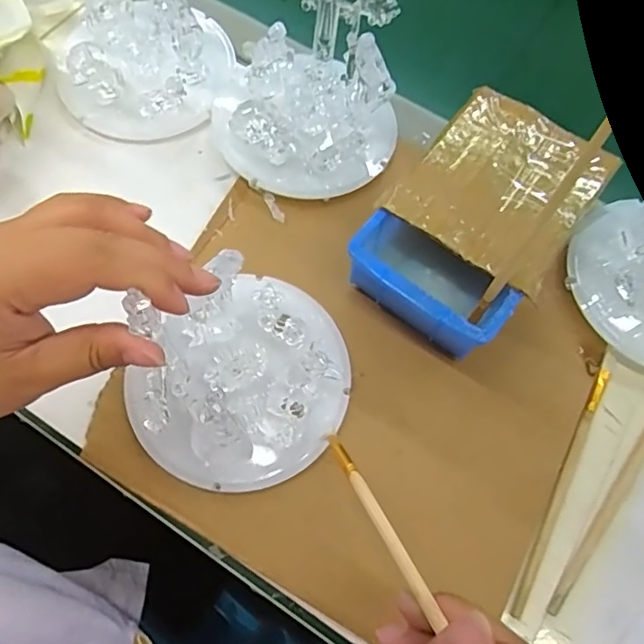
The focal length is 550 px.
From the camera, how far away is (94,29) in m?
0.415

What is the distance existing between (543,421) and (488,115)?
7.58 inches

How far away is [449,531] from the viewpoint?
304 millimetres

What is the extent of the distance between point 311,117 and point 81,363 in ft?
0.805

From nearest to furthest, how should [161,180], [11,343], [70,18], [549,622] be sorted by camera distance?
1. [11,343]
2. [549,622]
3. [161,180]
4. [70,18]

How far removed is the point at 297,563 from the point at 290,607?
0.073 feet

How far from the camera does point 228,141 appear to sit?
0.380m

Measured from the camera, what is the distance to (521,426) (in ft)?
1.086

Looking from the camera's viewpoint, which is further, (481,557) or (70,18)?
(70,18)

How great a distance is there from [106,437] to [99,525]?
0.371m

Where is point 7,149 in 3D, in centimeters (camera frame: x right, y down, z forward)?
(-22.2, -12.2, 39.2)

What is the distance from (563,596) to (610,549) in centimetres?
4.0

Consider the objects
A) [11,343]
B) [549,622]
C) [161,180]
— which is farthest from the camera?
[161,180]

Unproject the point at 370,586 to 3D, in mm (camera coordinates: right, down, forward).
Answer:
(26, 142, 298)

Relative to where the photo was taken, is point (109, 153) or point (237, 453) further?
point (109, 153)

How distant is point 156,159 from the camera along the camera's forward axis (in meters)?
0.394

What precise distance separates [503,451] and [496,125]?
200mm

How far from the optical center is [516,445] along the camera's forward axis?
0.327 metres

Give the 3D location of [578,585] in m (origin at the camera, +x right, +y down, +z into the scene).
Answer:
(0.141, 0.145, 0.305)

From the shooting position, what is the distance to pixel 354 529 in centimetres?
31.2

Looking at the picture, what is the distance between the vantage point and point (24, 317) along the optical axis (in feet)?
0.671

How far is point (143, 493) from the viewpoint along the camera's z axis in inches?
12.31

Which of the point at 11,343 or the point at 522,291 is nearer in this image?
the point at 11,343
